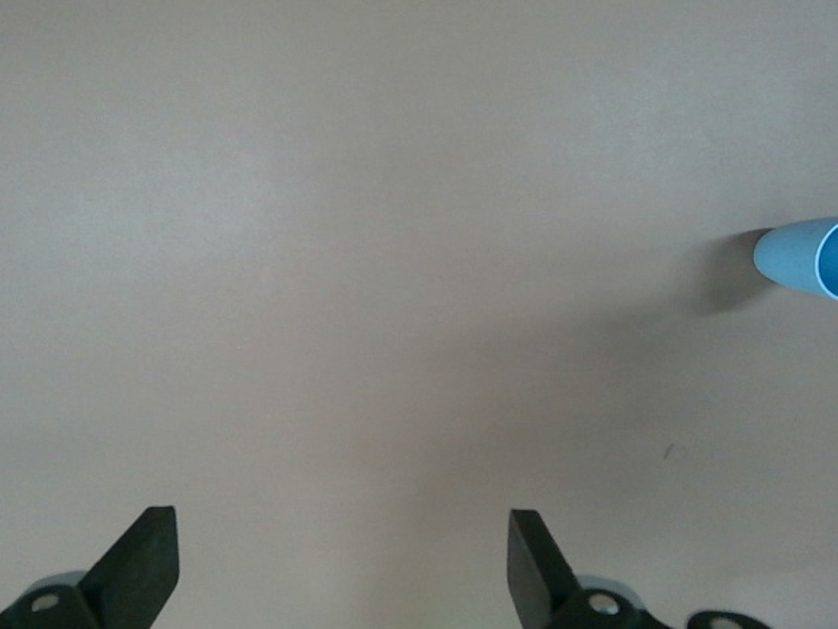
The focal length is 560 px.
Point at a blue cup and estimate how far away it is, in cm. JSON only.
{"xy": [798, 254], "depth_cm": 52.0}
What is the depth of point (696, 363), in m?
0.62
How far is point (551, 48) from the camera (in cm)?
55.9
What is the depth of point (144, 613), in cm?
13.2
